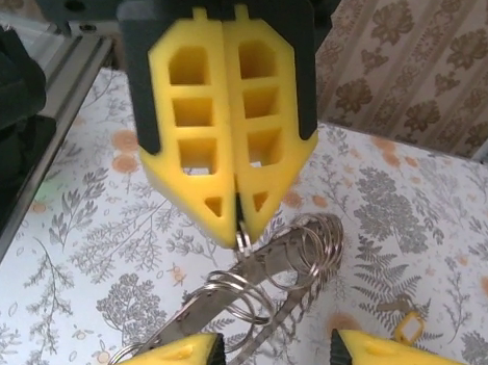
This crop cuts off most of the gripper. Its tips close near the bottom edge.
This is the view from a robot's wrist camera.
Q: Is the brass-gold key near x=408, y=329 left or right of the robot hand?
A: Right
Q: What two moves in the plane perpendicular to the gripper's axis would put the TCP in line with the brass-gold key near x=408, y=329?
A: Right: 144 millimetres, down: 239 millimetres
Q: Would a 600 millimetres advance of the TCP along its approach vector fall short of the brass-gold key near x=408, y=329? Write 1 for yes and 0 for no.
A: 0
